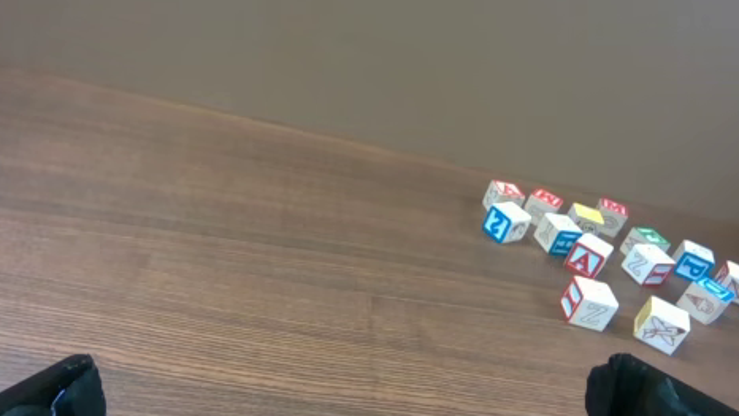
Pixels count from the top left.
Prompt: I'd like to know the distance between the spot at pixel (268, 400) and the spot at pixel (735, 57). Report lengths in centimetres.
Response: Looks like 64.5 cm.

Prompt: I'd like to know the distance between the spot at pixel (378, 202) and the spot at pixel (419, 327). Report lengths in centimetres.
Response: Looks like 17.2 cm.

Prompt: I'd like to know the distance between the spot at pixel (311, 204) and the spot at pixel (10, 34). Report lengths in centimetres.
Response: Looks like 39.7 cm.

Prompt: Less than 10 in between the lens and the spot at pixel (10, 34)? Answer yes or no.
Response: No

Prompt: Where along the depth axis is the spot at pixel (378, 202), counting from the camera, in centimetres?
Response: About 51.8 cm.

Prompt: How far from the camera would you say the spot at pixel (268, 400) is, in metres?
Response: It's 0.291 m away.

